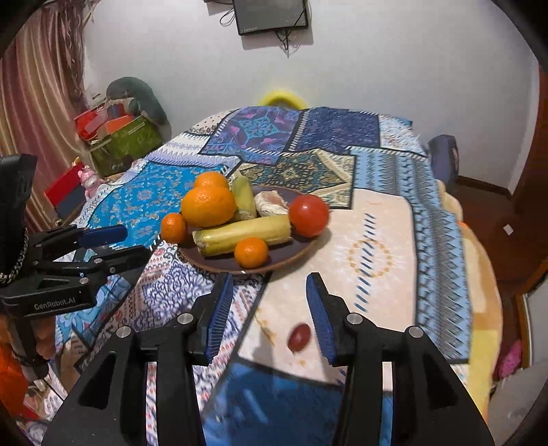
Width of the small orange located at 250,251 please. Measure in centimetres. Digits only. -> 3.4
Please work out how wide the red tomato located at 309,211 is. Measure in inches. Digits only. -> 1.7
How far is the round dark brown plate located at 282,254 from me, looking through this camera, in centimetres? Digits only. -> 23.4
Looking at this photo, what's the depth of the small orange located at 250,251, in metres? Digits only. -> 0.205
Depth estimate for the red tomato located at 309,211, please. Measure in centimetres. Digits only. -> 22.1
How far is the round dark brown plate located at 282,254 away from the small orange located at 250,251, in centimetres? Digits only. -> 4.5
